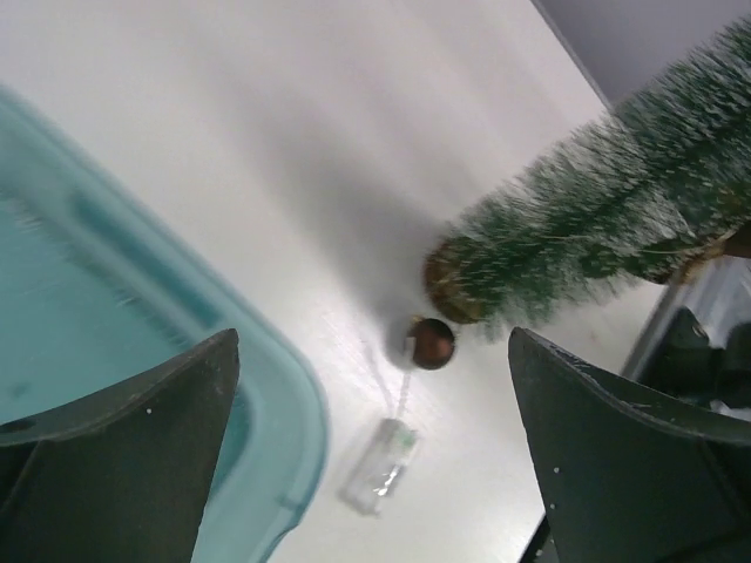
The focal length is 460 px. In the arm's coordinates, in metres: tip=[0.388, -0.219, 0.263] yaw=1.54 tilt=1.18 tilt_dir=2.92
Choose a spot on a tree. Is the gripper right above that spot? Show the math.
Tree: pixel (640, 194)
Going straight down, the gripper lands at: (248, 378)
Error right in the picture ≈ 0.214 m
Error up in the picture ≈ 0.115 m
Picture right, in the arm's axes = (cos(yaw), sin(yaw)) = (cos(1.54), sin(1.54)) = (0.031, 1.000)
Picture up, in the arm's axes = (-sin(yaw), cos(yaw)) = (-1.000, 0.031)
Move = error right × picture right + error up × picture up = 0.214 × (0.031, 1.000) + 0.115 × (-1.000, 0.031) = (-0.108, 0.218) m
Target = tip + move = (0.388, -0.219) + (-0.108, 0.218) = (0.280, -0.001) m
Length of the move = √((-0.108)² + 0.218²) = 0.243 m
Lined up (within 0.02 m)? 0.243 ≥ 0.02, so no
